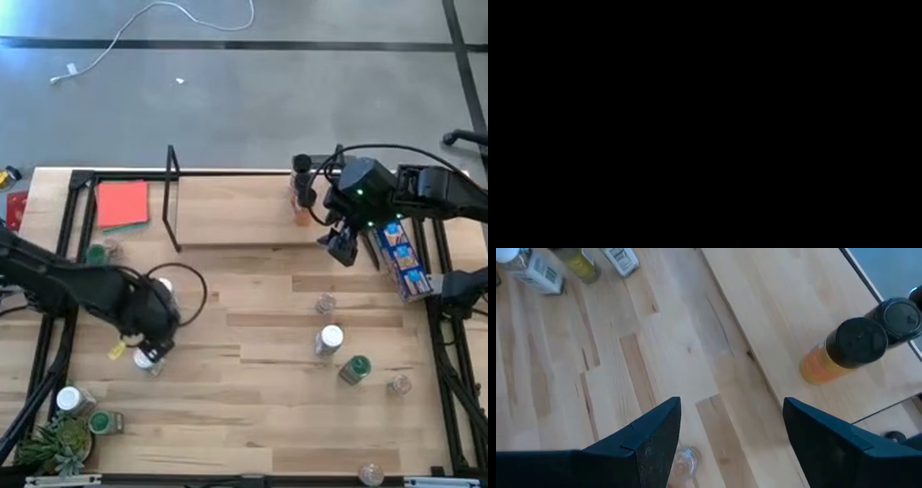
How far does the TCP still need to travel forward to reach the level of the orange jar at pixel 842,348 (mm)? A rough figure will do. 91 mm
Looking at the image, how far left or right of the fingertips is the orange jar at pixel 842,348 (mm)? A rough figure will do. right by 106 mm
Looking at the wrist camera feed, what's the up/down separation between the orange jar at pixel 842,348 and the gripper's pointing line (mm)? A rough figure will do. up by 5 mm
